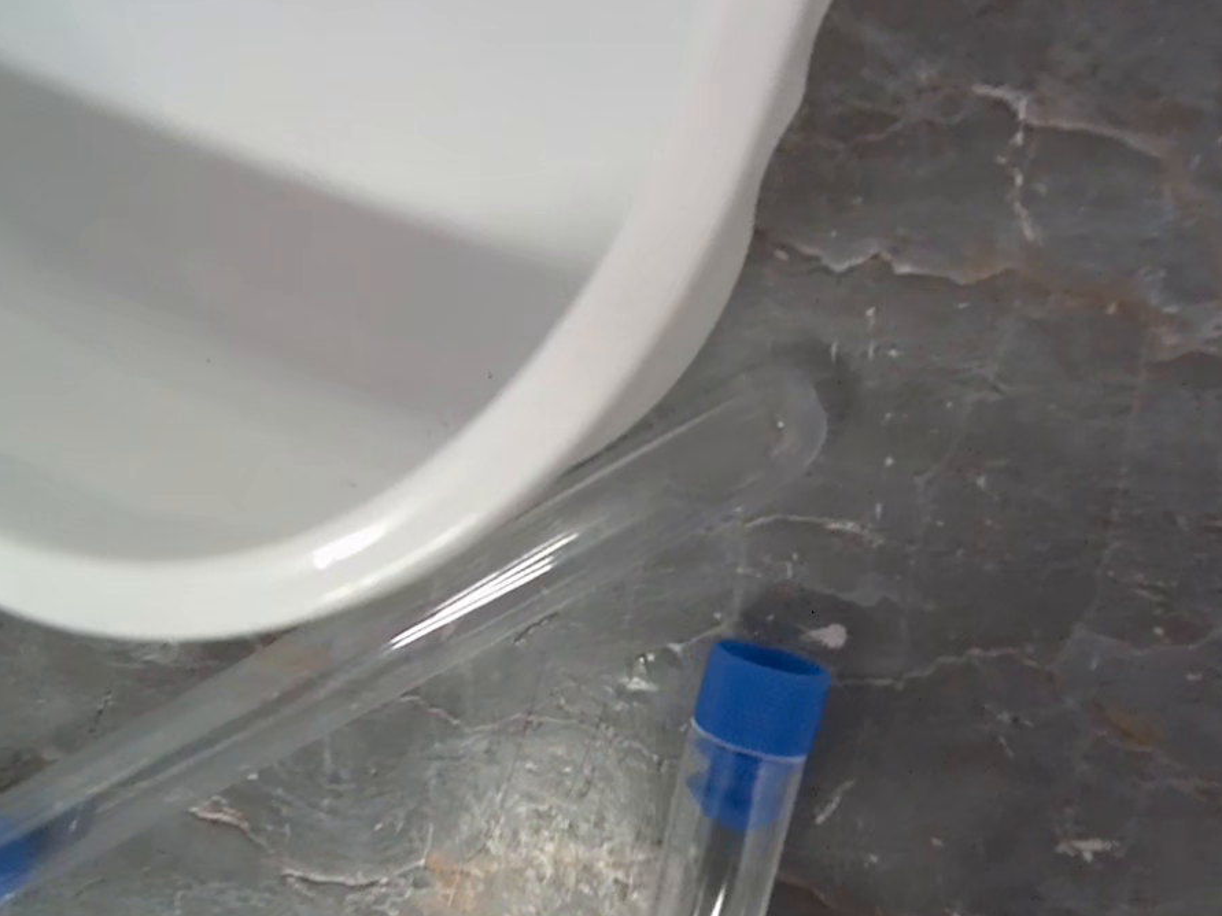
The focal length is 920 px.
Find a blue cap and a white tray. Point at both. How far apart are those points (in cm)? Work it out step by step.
Blue cap: pixel (764, 687), depth ≈ 11.9 cm
White tray: pixel (106, 162), depth ≈ 13.7 cm
Offset in the image plane ≈ 11.9 cm
Depth offset = 13.7 − 11.9 = 1.8 cm
Total distance = √(offset in the image plane² + depth offset²) = √(11.9² + 1.8²) = 12.0 cm
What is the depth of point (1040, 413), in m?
0.117
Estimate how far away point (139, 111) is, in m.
0.136
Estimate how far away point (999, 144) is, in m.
0.116
